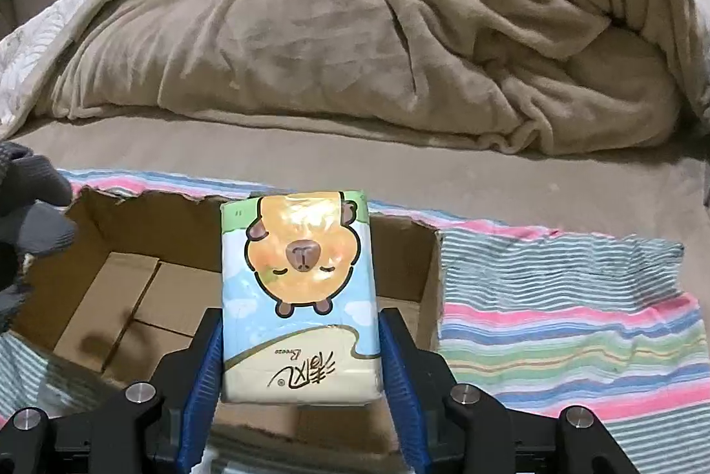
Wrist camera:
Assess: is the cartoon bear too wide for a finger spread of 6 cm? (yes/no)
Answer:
no
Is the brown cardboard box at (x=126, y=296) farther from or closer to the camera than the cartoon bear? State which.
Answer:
farther
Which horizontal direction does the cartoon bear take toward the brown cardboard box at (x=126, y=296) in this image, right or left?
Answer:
left
